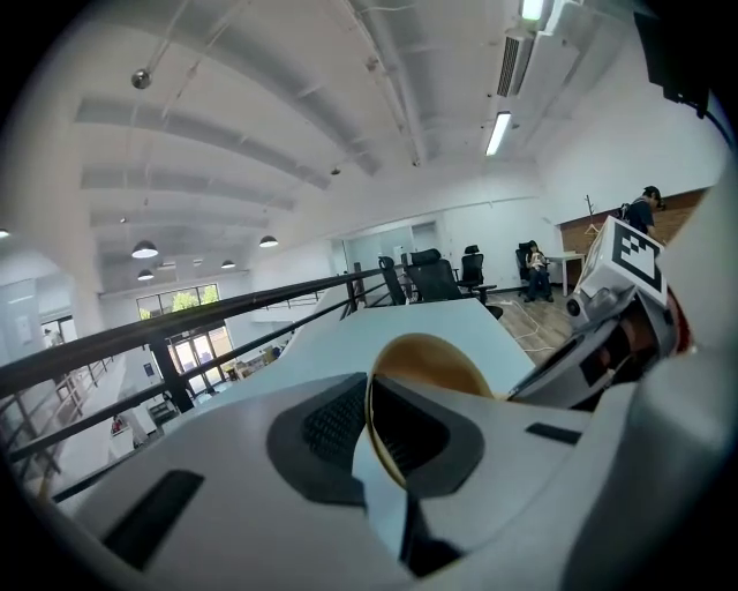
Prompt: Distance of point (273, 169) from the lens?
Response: 11.0 ft

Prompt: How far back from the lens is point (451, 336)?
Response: 1.7 ft

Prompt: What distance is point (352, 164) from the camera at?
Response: 13.0 ft

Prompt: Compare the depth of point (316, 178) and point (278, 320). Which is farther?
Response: point (278, 320)

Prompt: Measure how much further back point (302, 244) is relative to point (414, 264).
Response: 12.6 ft

